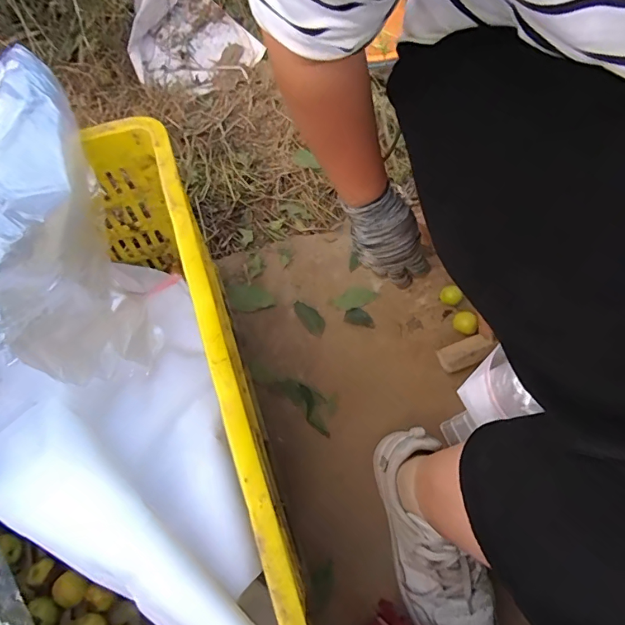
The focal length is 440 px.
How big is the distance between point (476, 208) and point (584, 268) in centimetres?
9.8

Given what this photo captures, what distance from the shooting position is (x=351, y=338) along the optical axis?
2.117 feet

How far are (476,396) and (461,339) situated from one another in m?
0.248

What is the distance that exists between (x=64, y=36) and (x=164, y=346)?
2.527 feet

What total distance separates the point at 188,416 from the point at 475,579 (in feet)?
1.139

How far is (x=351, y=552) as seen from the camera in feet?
1.743

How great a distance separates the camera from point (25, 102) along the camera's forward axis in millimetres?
378

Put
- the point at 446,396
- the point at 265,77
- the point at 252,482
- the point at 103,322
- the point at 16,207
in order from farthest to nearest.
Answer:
the point at 265,77
the point at 446,396
the point at 103,322
the point at 16,207
the point at 252,482

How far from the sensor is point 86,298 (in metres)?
0.443

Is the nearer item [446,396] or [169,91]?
[446,396]

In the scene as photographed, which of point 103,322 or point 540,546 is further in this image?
point 103,322

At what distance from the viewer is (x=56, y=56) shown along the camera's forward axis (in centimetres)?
85.6

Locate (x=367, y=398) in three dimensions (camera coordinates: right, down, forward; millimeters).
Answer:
(79, 122, 613)

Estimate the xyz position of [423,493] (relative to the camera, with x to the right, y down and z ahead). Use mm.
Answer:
(111, 180, 430)

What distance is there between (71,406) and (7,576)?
0.146 meters

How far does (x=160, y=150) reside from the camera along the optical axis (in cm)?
42.4

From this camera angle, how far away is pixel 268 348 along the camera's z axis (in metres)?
0.634

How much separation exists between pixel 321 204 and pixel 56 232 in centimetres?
49.2

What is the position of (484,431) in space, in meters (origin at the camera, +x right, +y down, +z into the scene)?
(0.136, 0.094, 0.341)

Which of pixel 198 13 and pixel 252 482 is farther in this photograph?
pixel 198 13

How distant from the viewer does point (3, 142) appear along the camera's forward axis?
1.186 feet

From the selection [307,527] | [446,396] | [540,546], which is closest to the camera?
[540,546]

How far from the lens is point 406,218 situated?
517 mm
